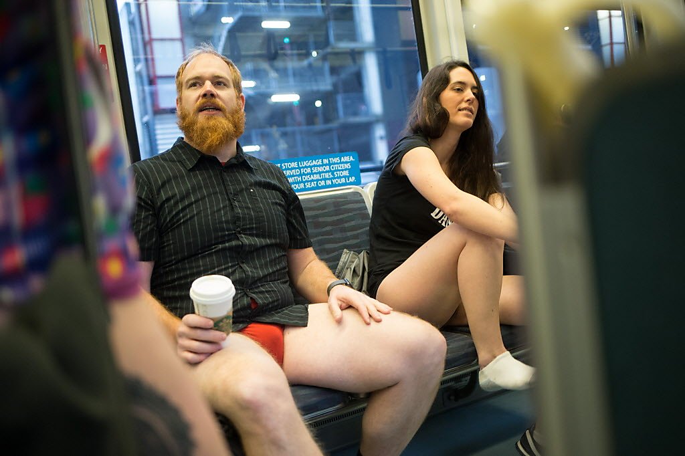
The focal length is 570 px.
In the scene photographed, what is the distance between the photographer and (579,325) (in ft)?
1.36

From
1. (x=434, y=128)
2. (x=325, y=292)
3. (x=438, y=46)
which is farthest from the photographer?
(x=438, y=46)

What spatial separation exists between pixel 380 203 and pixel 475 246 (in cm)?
54

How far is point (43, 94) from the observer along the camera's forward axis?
47 cm

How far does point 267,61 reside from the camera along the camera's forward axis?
12.4ft

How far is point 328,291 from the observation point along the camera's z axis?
1953 millimetres

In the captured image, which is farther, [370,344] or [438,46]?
[438,46]

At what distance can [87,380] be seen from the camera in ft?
1.36

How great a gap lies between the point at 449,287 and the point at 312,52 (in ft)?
7.99

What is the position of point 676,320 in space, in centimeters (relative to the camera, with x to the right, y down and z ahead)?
(26, 7, 43)

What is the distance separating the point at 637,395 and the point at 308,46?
12.5 ft

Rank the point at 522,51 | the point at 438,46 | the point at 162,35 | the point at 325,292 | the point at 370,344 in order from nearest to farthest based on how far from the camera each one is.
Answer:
the point at 522,51, the point at 370,344, the point at 325,292, the point at 162,35, the point at 438,46

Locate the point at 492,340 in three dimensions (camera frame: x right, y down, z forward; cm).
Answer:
(53, 40, 199)

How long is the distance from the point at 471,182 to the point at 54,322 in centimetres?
215

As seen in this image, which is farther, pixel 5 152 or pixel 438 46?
pixel 438 46

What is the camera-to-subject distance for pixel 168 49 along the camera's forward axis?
3.36 metres

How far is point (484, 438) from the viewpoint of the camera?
2.23 meters

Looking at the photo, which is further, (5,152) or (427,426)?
(427,426)

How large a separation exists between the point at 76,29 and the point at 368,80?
3998 mm

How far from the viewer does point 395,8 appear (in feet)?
13.6

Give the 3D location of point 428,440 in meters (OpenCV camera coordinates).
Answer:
(0.35, 0.86, 2.29)

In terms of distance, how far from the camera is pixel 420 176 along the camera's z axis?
2.15m

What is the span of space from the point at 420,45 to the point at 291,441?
3441 mm
